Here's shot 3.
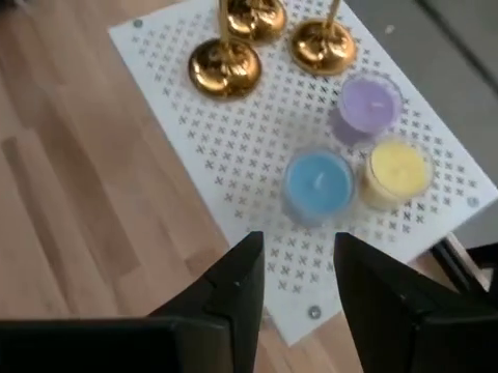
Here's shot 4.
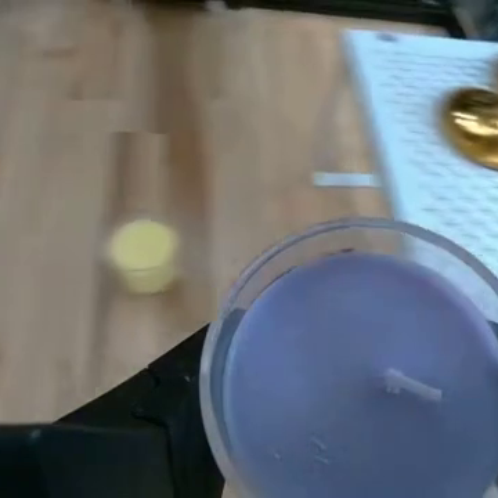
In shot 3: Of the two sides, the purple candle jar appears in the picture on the right.
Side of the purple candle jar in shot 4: right.
